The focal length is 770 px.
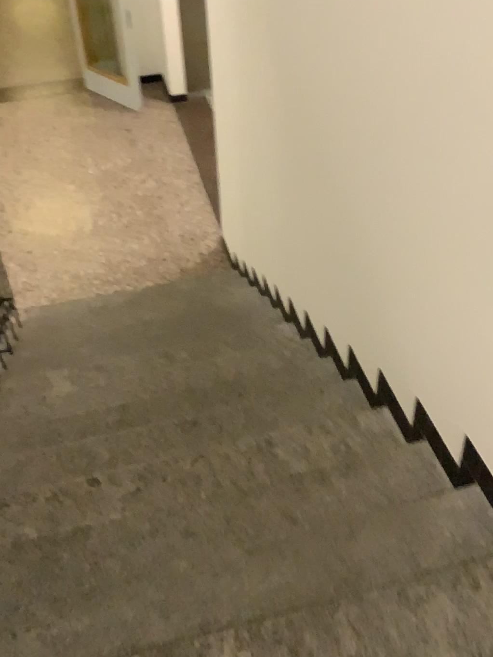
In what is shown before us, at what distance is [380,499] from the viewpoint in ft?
7.66

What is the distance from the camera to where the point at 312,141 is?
328cm

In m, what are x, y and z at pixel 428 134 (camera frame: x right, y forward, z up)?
(0.52, 2.16, 0.55)

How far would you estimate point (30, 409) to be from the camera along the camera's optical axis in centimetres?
351

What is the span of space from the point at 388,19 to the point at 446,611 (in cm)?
162

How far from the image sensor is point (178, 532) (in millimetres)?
2342

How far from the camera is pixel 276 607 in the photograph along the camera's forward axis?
1.96 m

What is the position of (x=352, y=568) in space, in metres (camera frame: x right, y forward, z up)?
(0.28, 2.08, -0.63)

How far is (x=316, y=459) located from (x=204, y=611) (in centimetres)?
80

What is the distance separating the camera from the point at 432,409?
260 cm

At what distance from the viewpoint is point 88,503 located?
2.59m

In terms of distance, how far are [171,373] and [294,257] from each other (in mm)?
869

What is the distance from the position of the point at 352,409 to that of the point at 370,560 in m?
0.91

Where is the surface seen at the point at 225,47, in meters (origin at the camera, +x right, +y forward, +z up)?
(-0.12, 4.30, 1.60)

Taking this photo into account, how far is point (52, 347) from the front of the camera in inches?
173

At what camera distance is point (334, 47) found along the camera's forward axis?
2.77m

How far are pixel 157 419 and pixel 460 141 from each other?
1741 mm

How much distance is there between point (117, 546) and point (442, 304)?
1.19 m
